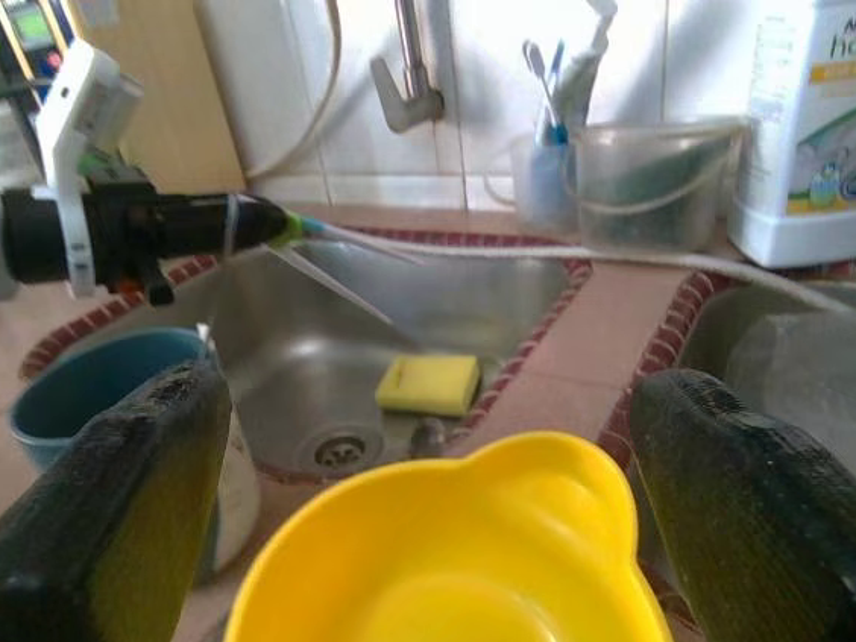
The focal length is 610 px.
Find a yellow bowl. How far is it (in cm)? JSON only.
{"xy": [469, 592], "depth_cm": 19.1}
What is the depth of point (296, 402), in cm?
68.4
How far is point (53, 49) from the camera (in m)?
0.618
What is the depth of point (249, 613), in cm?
15.8
